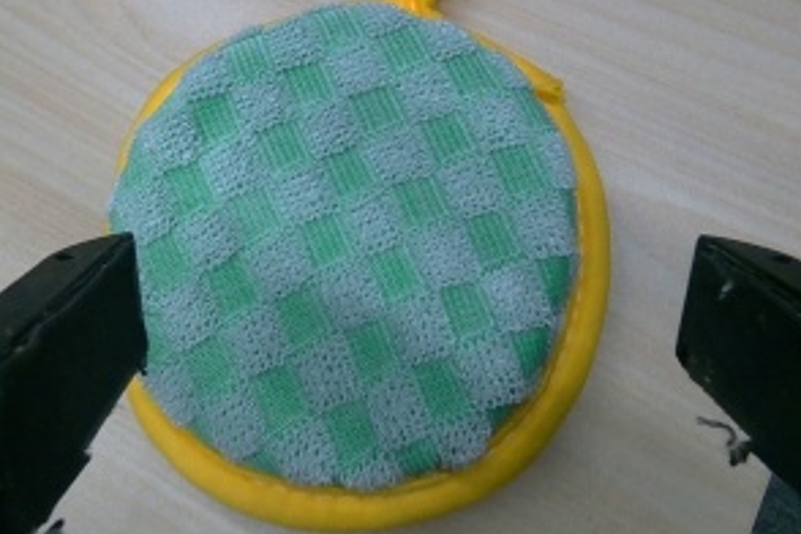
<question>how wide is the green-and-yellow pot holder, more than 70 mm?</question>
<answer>yes</answer>
